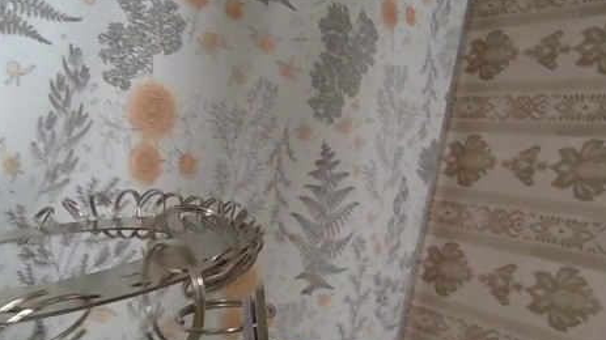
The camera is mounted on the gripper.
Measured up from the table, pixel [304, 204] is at 0.0 centimetres.
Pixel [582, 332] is 18.3 centimetres above the table.
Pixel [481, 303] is 7.4 centimetres above the table.
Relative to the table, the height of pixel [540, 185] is 11.3 centimetres.
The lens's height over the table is 36.4 centimetres.
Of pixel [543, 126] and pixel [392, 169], pixel [543, 126] is higher.
